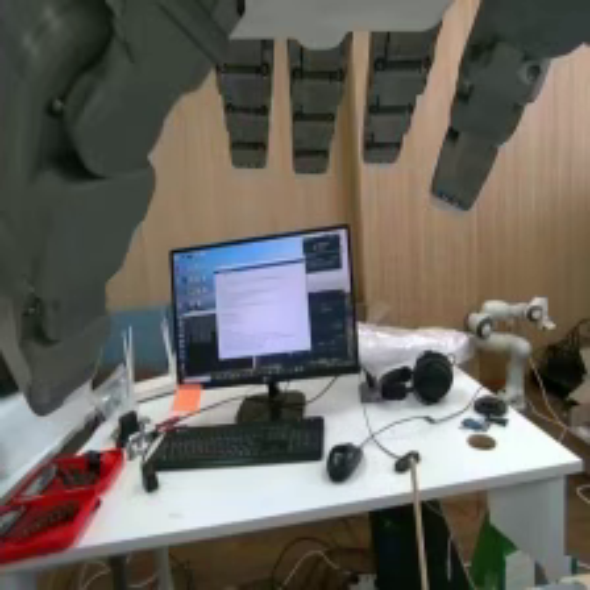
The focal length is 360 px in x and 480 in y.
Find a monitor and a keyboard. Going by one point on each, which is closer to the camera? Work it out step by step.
Monitor: at (272, 309), depth ≈ 105.9 cm
Keyboard: at (291, 441), depth ≈ 89.9 cm
Comparison: 89.9 < 105.9
Answer: keyboard
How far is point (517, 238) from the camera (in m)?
2.729
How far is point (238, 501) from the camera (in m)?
0.744
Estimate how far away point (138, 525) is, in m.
0.712
